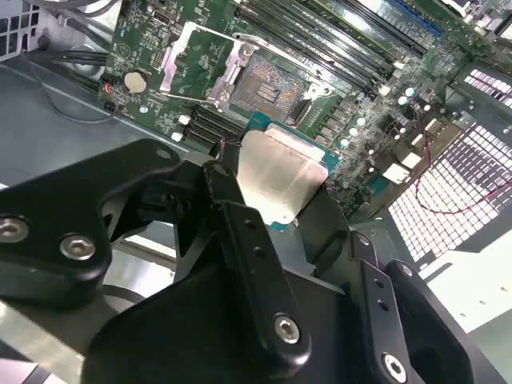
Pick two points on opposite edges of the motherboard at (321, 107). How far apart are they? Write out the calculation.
Real span ≈ 32.5 cm
Edges: (106, 107), (445, 107)
Span in the image = 445 - 106 = 339 px
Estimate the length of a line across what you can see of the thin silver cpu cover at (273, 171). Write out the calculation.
Real span ≈ 3.9 cm
Edges: (241, 148), (310, 199)
Span in the image = √((310 - 241)² + (199 - 148)²) = 86 px
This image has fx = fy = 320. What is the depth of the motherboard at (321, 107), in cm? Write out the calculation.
Distance from the camera = focal length · real span / span in the image = 320 · 32.5 / 339 = 30.7 cm
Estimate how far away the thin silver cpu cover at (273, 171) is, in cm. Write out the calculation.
Distance from the camera = focal length · real span / span in the image = 320 · 3.9 / 86 = 14.5 cm
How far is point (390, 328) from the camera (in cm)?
7.6
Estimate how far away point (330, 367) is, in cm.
6.7
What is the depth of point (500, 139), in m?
0.24
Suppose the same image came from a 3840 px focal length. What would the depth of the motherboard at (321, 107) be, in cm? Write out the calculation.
Distance from the camera = focal length · real span / span in the image = 3840 · 32.5 / 339 = 368.1 cm
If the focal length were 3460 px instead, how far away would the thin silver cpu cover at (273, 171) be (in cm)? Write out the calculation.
Distance from the camera = focal length · real span / span in the image = 3460 · 3.9 / 86 = 156.9 cm
